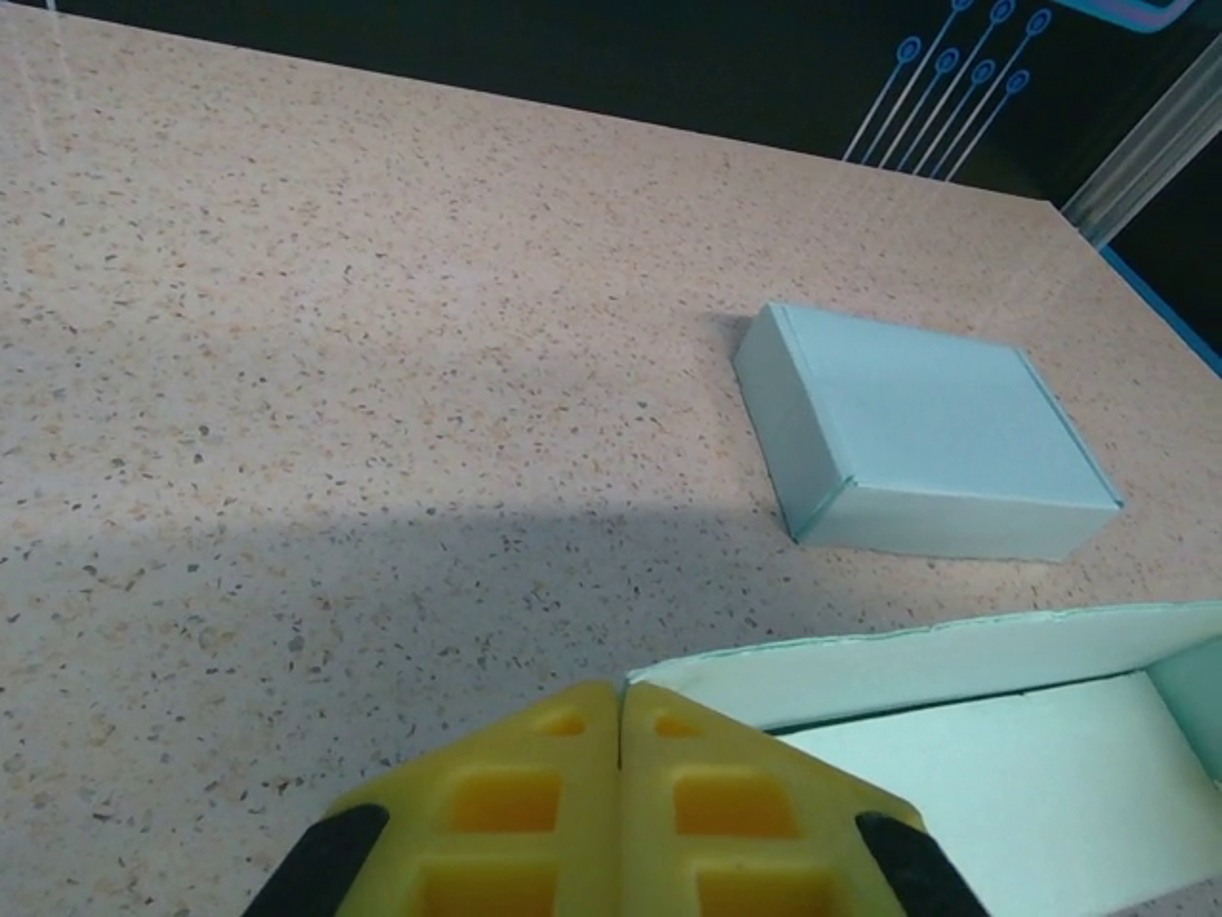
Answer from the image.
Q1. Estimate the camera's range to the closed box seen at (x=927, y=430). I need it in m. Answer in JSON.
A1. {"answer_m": 0.312}

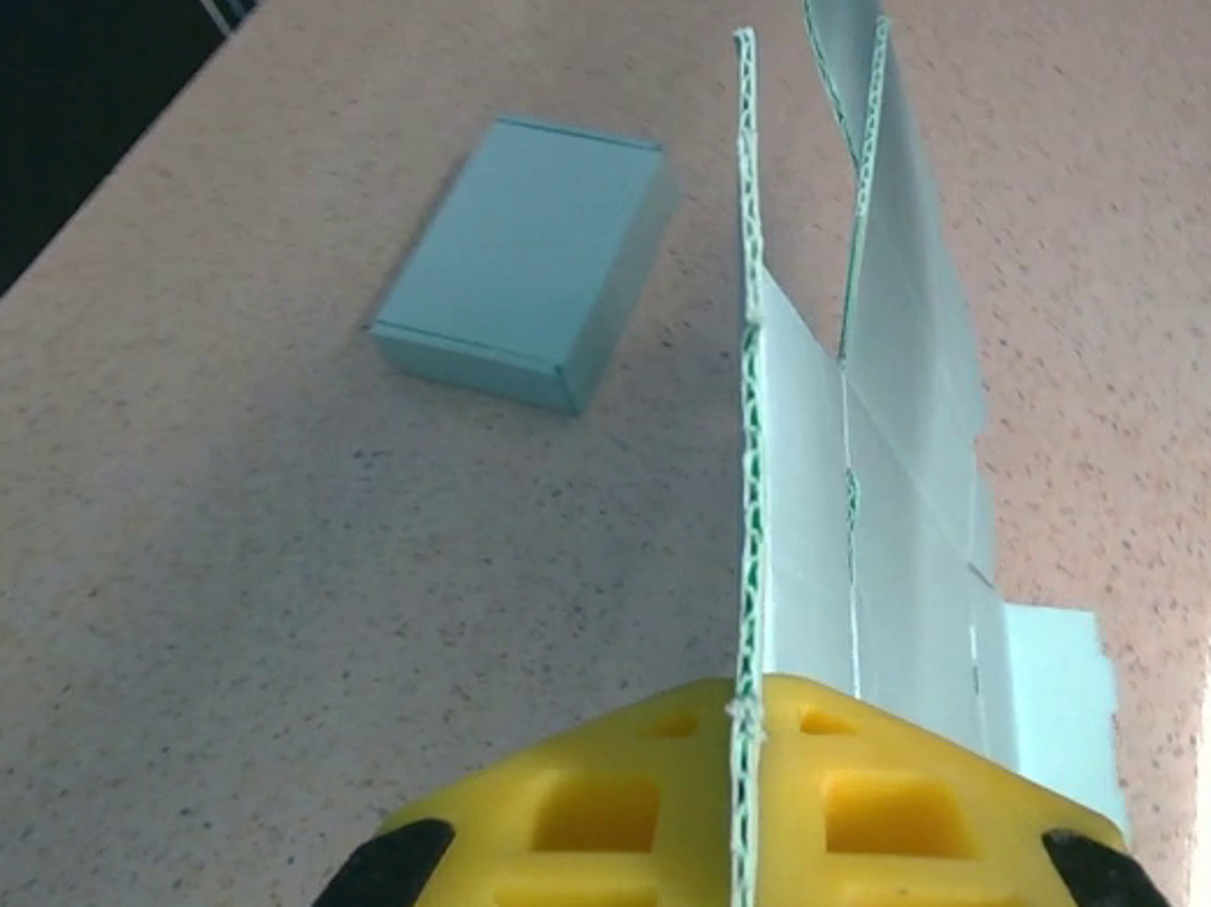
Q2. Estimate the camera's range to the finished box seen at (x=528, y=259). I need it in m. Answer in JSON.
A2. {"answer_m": 0.459}

